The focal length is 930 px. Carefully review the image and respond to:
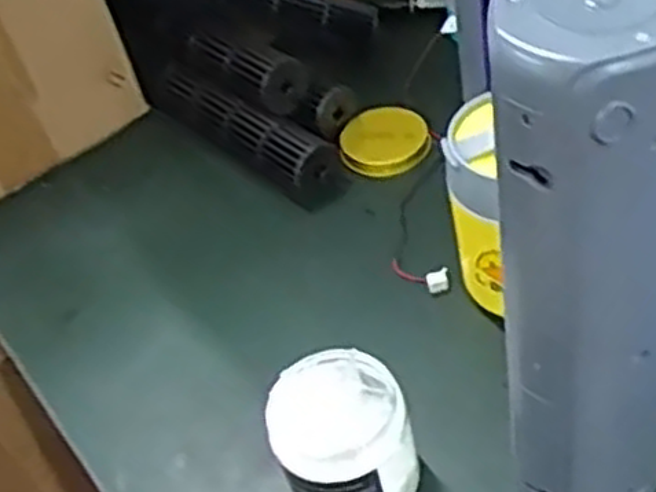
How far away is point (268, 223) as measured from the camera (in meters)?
0.719

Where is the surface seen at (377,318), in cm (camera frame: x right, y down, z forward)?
(3.5, 5.1, 65.6)

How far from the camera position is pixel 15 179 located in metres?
0.817

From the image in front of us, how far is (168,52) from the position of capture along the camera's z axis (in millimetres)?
833

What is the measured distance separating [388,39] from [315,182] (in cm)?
18.6

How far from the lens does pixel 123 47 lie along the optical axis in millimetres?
811

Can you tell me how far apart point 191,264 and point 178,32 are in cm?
22.7

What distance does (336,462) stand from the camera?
0.488 metres

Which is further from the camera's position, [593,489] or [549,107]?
[593,489]

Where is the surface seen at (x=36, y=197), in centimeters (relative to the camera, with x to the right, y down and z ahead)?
(-24.2, -4.0, 82.8)

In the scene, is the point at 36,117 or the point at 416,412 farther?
the point at 36,117

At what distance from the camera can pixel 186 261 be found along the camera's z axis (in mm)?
716

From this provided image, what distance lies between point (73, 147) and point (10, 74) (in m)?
0.088

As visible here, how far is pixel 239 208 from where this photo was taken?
736mm

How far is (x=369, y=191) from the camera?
2.367ft

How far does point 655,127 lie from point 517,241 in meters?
0.077

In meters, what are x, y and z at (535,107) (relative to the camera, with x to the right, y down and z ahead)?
(0.068, -0.045, 0.301)

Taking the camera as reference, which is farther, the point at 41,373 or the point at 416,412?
the point at 41,373

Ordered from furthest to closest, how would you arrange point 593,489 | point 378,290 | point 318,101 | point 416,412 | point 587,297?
1. point 318,101
2. point 378,290
3. point 416,412
4. point 593,489
5. point 587,297

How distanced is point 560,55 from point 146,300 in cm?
47.3

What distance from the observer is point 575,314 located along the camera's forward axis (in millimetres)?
380

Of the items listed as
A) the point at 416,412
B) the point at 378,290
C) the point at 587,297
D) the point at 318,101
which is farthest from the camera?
the point at 318,101

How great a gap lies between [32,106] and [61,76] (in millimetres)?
33
